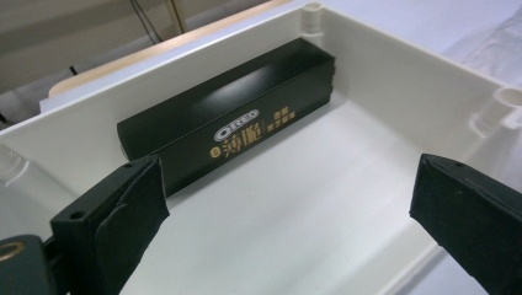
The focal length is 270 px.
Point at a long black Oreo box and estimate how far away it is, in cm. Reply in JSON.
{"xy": [200, 128], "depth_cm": 19.8}
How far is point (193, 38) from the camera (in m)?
0.413
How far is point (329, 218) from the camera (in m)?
0.201
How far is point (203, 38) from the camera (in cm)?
39.7
